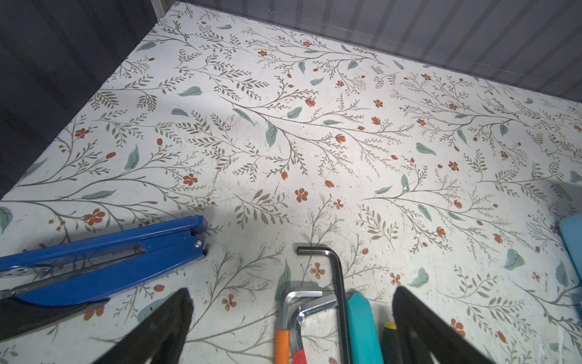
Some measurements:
Question: Going to the blue stapler and then back again, does the gripper move rightward first, in the camera's view?
Answer: No.

Question: Sliding the blue stapler straight sideways out of the frame, which way is the shorter trip, left or right?
Answer: Left.

